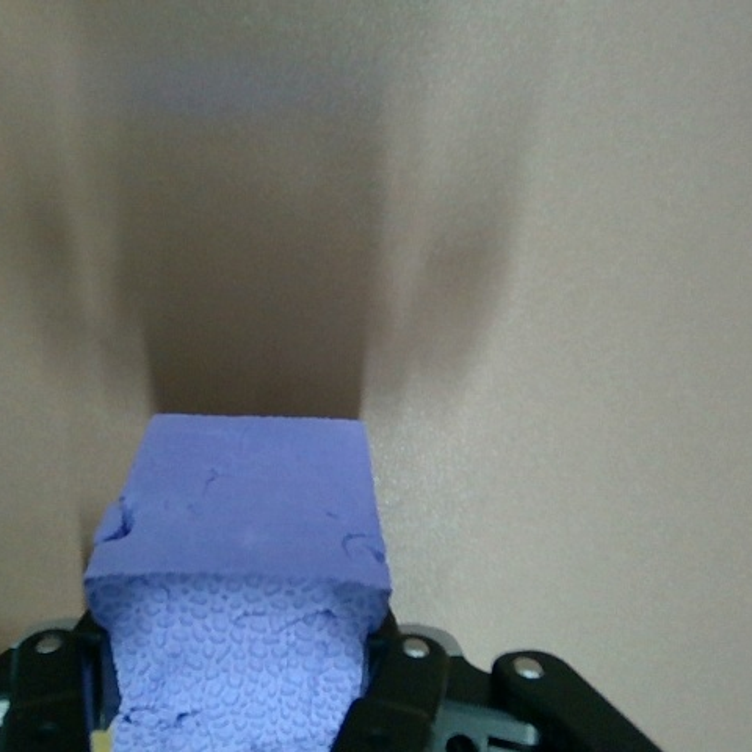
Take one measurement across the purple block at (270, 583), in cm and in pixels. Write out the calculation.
Actual size ≈ 5.9 cm
Edges: (86, 583), (389, 583)
Size in pixels = 389 - 86 = 303 px
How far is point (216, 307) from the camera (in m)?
0.178
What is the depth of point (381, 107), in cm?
15.3
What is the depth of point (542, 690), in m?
0.101
